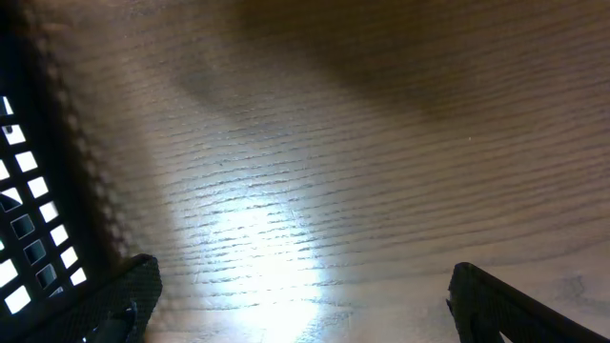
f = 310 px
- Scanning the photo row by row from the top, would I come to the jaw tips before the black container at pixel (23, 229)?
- No.
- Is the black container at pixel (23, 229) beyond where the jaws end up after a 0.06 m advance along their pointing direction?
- no
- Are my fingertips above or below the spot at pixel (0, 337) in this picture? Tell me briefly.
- In the picture, the fingertips are above the spot at pixel (0, 337).
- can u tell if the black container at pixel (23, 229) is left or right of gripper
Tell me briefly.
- To reach the black container at pixel (23, 229), the hand has to go left.
